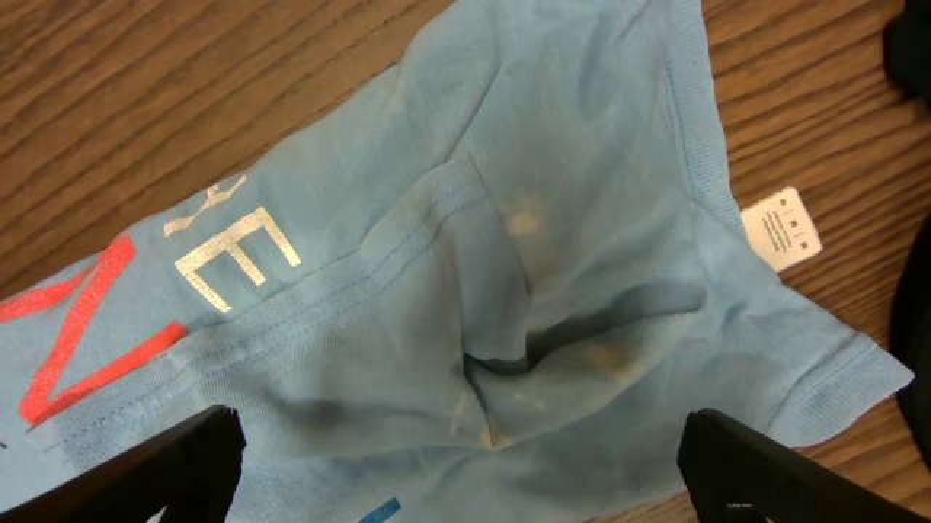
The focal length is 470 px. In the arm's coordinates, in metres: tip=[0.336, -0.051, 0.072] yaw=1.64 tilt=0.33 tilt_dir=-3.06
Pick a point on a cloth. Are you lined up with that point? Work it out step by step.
Cloth: pixel (463, 295)
Where the gripper would land: (463, 346)
Error right in the image ≈ 0.000 m
Error up in the image ≈ 0.017 m
Image right, in the arm's axes = (cos(yaw), sin(yaw)) = (cos(1.64), sin(1.64)) = (-0.069, 0.998)
Image up, in the arm's axes = (-sin(yaw), cos(yaw)) = (-0.998, -0.069)
Move = error right × image right + error up × image up = 0.000 × (-0.069, 0.998) + 0.017 × (-0.998, -0.069) = (-0.017, -0.001) m
Target = tip + move = (0.336, -0.051) + (-0.017, -0.001) = (0.319, -0.052) m
Distance to move = √((-0.017)² + (-0.001)²) = 0.017 m
Lined up (within 0.02 m)? 0.017 < 0.02, so yes
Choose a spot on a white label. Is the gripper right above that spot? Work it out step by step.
White label: pixel (777, 220)
Where the gripper would land: (463, 346)
Error right in the image ≈ 0.113 m
Error up in the image ≈ 0.042 m
Image right, in the arm's axes = (cos(yaw), sin(yaw)) = (cos(1.64), sin(1.64)) = (-0.069, 0.998)
Image up, in the arm's axes = (-sin(yaw), cos(yaw)) = (-0.998, -0.069)
Move = error right × image right + error up × image up = 0.113 × (-0.069, 0.998) + 0.042 × (-0.998, -0.069) = (-0.050, 0.110) m
Target = tip + move = (0.336, -0.051) + (-0.050, 0.110) = (0.286, 0.059) m
Distance to move = √((-0.050)² + 0.110²) = 0.121 m
Lined up (within 0.02 m)? 0.121 ≥ 0.02, so no
